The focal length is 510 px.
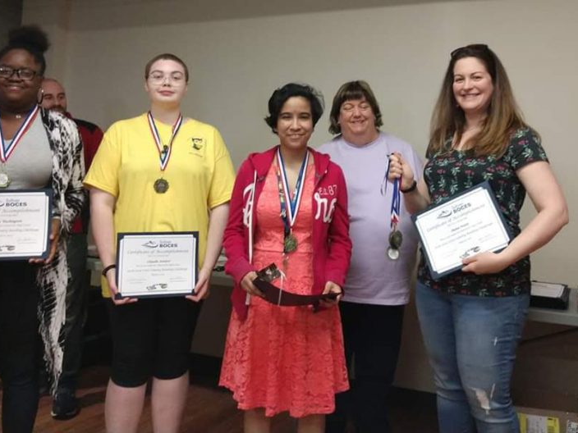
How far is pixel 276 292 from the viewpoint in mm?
1618

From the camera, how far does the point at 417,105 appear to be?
290 cm

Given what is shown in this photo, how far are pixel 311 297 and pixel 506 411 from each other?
0.66m

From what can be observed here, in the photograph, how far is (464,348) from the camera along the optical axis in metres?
1.45

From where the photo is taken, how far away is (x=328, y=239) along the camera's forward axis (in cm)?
182

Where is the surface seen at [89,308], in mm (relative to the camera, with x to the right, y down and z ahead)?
(-1368, 637, 3615)

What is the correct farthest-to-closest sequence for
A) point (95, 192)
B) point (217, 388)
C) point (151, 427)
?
point (217, 388) > point (151, 427) > point (95, 192)

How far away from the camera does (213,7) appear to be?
139 inches

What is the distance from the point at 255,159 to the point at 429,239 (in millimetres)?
671

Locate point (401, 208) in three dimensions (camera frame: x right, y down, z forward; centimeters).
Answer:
(45, -3, 201)

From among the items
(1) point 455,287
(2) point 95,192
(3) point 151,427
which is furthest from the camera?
(3) point 151,427

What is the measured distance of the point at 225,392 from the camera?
3.06 meters

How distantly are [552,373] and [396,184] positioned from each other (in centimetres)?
153

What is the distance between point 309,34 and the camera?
321cm

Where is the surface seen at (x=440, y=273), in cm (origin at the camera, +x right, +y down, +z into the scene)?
(44, 17, 147)

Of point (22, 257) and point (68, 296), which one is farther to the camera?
point (68, 296)

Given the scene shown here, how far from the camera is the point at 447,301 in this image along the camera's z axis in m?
1.53

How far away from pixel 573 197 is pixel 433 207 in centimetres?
145

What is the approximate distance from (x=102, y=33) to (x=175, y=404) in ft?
10.1

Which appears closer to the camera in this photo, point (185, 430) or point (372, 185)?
point (372, 185)

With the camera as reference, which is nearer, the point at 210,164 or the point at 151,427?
the point at 210,164

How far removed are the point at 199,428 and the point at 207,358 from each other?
0.91 meters

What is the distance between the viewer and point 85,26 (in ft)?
13.1
